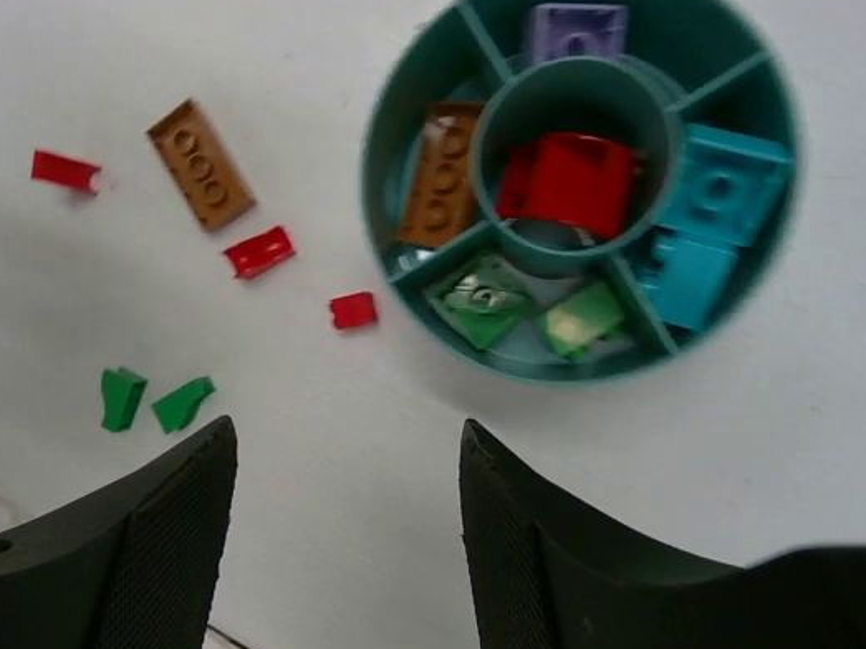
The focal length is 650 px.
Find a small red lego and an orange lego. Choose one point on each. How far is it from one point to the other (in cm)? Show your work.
Small red lego: at (264, 252), depth ≈ 34.1 cm
Orange lego: at (186, 141), depth ≈ 34.7 cm
Offset in the image plane ≈ 7.5 cm
Depth offset = 34.7 − 34.1 = 0.6 cm
Total distance = √(offset in the image plane² + depth offset²) = √(7.5² + 0.6²) = 7.5 cm
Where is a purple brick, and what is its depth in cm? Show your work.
Position in the image: (565, 30)
Edge pixels: (529, 33), (625, 33)
Span in pixels = 625 − 529 = 96 px
True span ≈ 3.6 cm
Depth = focal length × true span ÷ span in pixels = 650 × 3.6 ÷ 96 = 24.4 cm
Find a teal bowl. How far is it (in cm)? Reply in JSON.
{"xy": [694, 67], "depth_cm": 25.3}
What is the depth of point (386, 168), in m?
0.262
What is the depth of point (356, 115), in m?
0.334
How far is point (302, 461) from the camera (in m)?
0.352
